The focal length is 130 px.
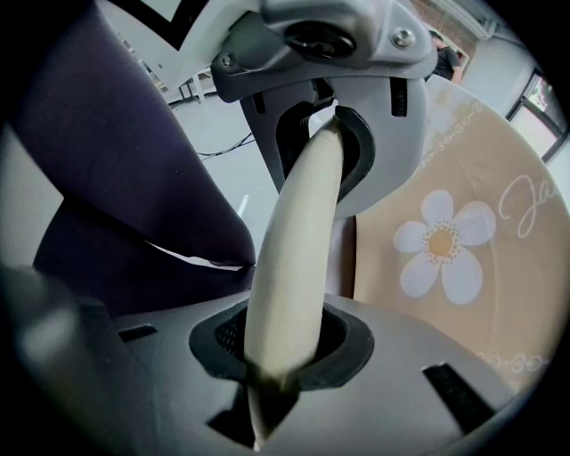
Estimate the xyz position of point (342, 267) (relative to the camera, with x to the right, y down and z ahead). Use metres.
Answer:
(0.162, 0.121, 0.359)

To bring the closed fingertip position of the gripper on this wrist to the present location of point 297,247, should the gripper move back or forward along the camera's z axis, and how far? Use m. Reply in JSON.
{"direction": "back", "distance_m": 0.045}

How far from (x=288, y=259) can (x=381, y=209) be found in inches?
14.76

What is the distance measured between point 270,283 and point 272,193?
85.7 cm

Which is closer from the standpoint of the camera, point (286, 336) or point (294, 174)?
point (286, 336)

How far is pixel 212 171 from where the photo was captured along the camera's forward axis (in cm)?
100.5

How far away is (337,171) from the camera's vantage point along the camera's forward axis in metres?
0.080

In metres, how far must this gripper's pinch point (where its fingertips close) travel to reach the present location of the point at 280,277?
0.056

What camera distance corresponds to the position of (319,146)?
77mm

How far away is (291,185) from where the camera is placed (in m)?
0.074

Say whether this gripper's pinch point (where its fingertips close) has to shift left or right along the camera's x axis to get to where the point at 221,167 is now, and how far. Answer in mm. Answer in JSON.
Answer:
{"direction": "left", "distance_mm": 526}

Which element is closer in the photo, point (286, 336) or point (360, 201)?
point (286, 336)

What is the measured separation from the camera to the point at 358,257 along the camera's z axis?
1.142 feet

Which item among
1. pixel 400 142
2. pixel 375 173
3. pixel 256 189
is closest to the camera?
pixel 400 142

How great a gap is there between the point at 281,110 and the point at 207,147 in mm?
1430

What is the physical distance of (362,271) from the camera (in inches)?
12.93

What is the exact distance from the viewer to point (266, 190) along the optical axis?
89.3 cm

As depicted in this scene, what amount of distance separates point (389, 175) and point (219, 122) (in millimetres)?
1717

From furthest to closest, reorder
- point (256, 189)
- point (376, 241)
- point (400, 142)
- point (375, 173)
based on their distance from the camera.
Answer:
point (256, 189), point (376, 241), point (375, 173), point (400, 142)

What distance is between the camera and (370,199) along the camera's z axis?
3.36 inches

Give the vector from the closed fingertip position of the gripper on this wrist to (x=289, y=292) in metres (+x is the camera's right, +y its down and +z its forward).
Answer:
(0.009, -0.023, -0.050)

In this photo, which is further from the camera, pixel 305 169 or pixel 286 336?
pixel 305 169

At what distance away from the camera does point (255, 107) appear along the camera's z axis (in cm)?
7.1

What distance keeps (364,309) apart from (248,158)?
3.741ft

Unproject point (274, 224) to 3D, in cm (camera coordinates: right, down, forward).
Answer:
(-0.6, 0.0, 7.1)

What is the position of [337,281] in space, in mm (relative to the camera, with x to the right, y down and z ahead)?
(146, 161, 352)

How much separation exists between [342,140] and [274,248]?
3.41 inches
